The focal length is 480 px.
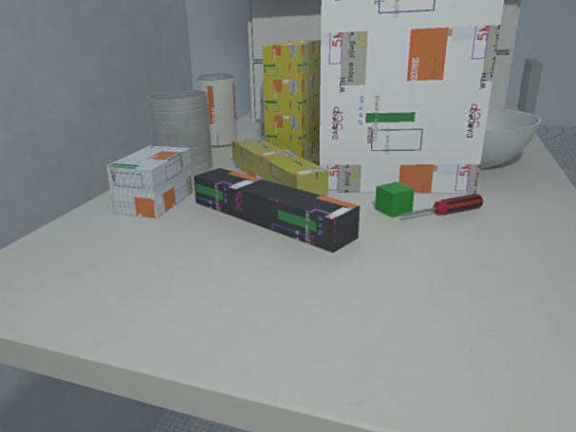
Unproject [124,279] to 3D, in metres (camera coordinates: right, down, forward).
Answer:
(-0.148, 0.057, 0.418)

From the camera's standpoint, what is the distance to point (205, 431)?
134.9 centimetres

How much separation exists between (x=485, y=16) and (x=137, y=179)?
0.420 metres

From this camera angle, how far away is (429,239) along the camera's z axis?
48.9 centimetres

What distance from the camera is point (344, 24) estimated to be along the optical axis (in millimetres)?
538

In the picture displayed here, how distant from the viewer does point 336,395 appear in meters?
0.292

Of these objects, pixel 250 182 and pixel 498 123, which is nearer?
pixel 250 182

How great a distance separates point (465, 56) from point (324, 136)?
0.176m

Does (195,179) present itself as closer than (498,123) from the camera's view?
Yes

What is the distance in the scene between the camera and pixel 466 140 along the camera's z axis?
582 mm

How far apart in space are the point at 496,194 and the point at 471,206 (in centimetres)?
7.6

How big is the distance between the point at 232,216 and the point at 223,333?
0.719ft

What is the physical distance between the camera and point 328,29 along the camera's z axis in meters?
0.542

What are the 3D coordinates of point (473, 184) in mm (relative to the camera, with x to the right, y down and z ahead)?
(224, -38, 602)

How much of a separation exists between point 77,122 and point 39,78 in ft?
0.410

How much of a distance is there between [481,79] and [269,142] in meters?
0.302

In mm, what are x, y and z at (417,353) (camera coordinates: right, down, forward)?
(85, 92, 329)

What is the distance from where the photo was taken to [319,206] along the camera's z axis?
47.6 cm

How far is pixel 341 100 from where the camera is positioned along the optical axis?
0.571 m

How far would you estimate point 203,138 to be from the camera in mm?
689
